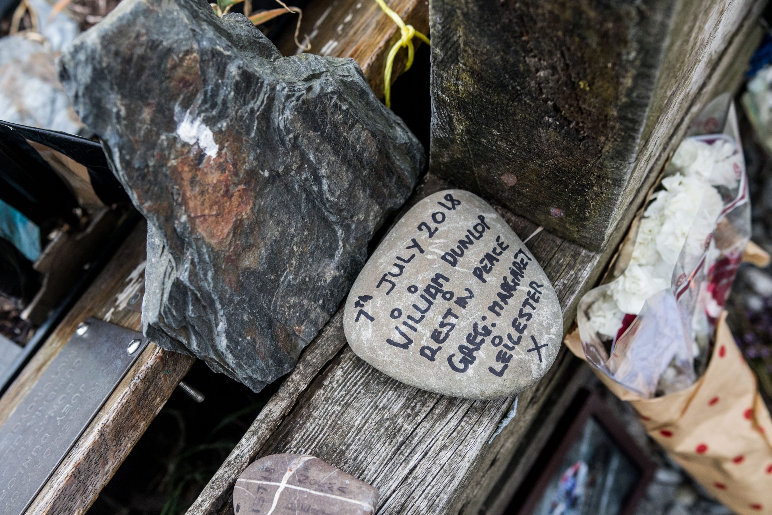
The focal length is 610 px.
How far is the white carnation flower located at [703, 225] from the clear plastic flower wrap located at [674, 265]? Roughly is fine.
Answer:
5 cm
